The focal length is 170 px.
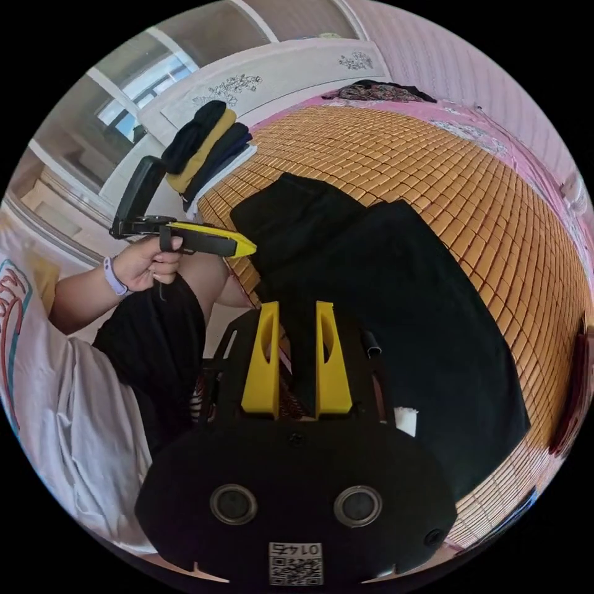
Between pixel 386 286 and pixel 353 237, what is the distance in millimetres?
81

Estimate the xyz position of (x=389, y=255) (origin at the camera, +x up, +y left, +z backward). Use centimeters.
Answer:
(5.9, -11.7, -19.9)

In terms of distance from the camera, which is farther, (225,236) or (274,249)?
(274,249)

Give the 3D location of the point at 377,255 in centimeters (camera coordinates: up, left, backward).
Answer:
(6.0, -10.2, -20.4)

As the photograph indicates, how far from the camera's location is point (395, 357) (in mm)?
168

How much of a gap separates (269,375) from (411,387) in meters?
0.173

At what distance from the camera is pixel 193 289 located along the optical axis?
306 mm

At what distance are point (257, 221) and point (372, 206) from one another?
19.2 centimetres

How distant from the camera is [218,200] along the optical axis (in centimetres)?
41.4

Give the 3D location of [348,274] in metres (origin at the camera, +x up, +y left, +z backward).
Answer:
(0.034, -0.063, -0.208)

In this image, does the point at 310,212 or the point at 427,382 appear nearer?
the point at 427,382

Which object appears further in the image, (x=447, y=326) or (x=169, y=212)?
(x=169, y=212)

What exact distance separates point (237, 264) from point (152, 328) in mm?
188

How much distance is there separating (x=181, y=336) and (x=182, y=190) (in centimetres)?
47.1

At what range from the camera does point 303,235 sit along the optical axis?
24.7 centimetres

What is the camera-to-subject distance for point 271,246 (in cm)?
25.8

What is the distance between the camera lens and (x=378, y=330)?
181 mm

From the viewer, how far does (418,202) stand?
22.3 cm

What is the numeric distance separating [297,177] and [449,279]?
30.7 centimetres

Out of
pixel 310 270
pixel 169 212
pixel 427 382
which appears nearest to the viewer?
pixel 427 382

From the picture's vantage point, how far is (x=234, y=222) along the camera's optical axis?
0.973ft

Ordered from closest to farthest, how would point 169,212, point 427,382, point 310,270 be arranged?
1. point 427,382
2. point 310,270
3. point 169,212

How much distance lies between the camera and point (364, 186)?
261mm
